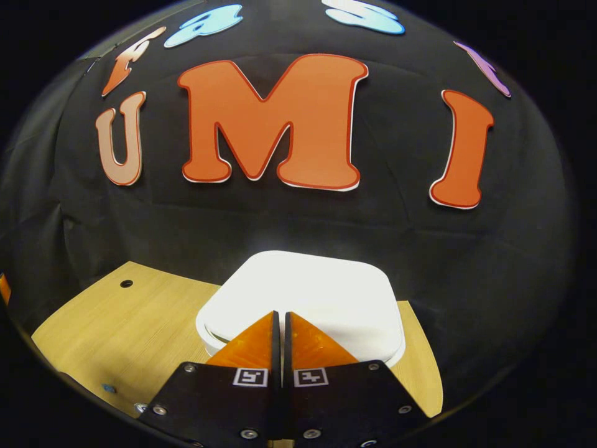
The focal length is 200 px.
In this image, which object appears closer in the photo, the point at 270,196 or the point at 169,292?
the point at 270,196

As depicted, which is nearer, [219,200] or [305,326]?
[305,326]

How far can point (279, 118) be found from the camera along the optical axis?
0.947 feet

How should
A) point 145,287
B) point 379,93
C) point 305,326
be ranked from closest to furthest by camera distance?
1. point 305,326
2. point 379,93
3. point 145,287

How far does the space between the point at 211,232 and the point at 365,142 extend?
38.3 cm

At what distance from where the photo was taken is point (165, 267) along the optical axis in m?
0.54

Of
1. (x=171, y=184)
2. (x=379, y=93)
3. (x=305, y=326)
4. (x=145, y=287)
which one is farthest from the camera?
(x=145, y=287)

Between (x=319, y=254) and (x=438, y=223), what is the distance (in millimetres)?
258

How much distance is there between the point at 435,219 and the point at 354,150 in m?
0.22

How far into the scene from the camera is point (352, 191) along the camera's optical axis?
0.33 metres

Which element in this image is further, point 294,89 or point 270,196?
point 270,196

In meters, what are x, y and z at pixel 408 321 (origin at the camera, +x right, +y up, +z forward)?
(0.300, -0.285, 0.408)

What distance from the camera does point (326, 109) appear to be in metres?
0.27

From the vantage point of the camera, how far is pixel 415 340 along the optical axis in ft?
1.12

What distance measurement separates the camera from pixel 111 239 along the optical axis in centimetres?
55.7

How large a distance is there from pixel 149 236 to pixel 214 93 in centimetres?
49.0

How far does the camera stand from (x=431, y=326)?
46.4cm

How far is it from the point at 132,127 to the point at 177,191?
256 millimetres

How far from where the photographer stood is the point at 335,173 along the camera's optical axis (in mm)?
322

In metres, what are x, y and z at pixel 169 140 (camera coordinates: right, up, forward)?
(-0.273, 0.209, 0.329)

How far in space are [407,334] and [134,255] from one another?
942 millimetres

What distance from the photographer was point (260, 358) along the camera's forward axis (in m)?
0.08

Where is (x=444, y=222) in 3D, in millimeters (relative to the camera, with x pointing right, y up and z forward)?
(293, 6, 320)
